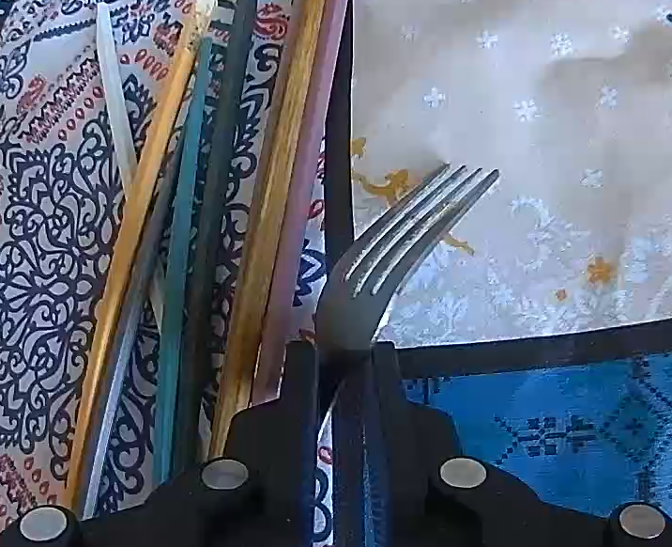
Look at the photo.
(1) What's the camera depth reading for the point at <89, 443> (cm)? Reply in plain English.
Solution: About 15.0 centimetres.
(2) How far is the point at <140, 486> from the point at <664, 25> (cm)? Reply in plain English.
Solution: About 19.4 centimetres.
(3) Of the point at <664, 25> and the point at <252, 461>, which sits deeper in the scene? Reply in plain English.
Solution: The point at <664, 25> is more distant.
(4) Let me know the depth of the point at <535, 127>. (in cm) Reply in plain English.
Solution: Roughly 13.6 centimetres from the viewpoint.
(5) Checking: how far is the point at <89, 443> from the point at <252, 461> (cm)? Reply in plain English.
Solution: Straight line: 8.9 centimetres.
(6) What's the length of the vector from the point at <535, 127> to the point at <214, 413> (cm)? Reply in plain English.
Solution: About 10.7 centimetres.
(7) Along the viewing direction, how far away is the point at <140, 486> (cm)? Reply in plain English.
Solution: Approximately 14.8 centimetres.
(8) The point at <254, 330> is how far from the camera (cm)? Reply in plain English.
Solution: It's about 13.8 centimetres away.
